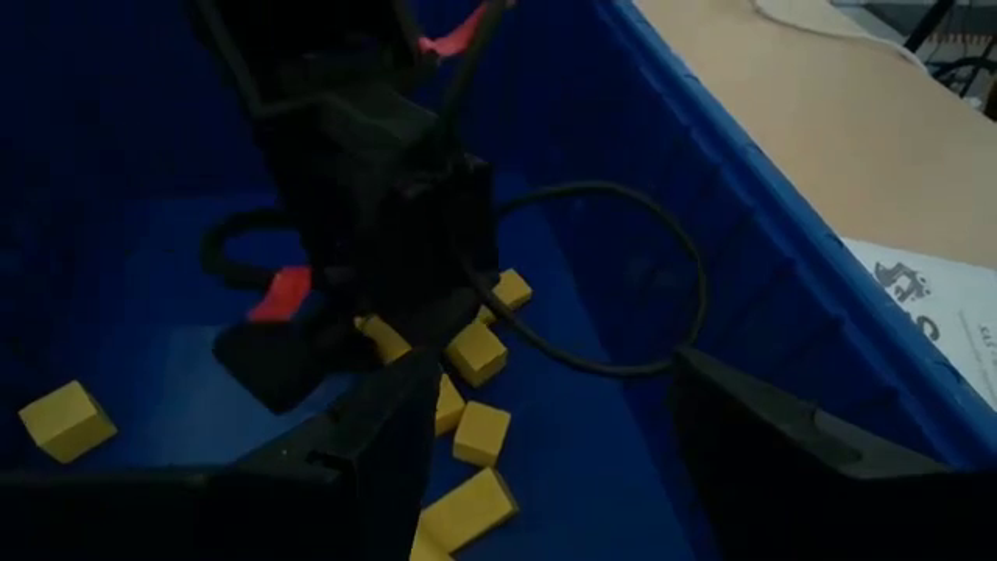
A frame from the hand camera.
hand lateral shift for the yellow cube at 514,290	left: 0.3 centimetres
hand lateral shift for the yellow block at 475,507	left: 2.8 centimetres
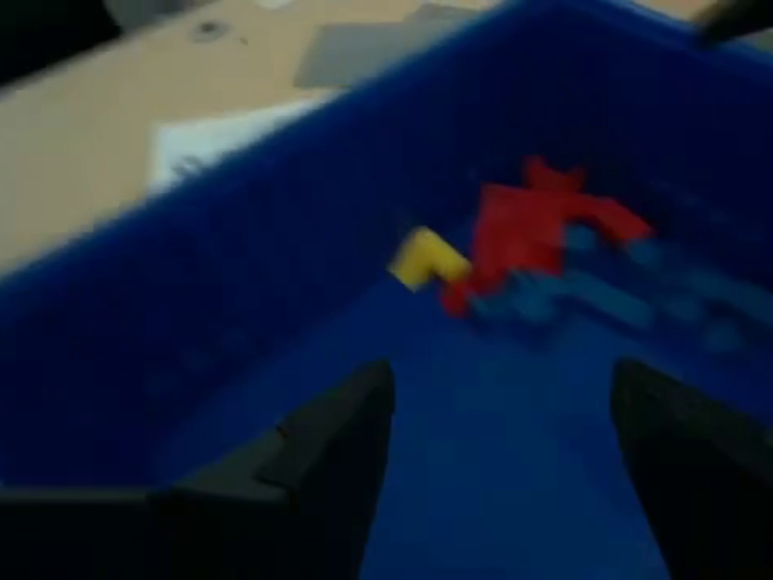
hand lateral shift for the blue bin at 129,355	left: 26.2 centimetres
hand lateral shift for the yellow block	left: 4.3 centimetres
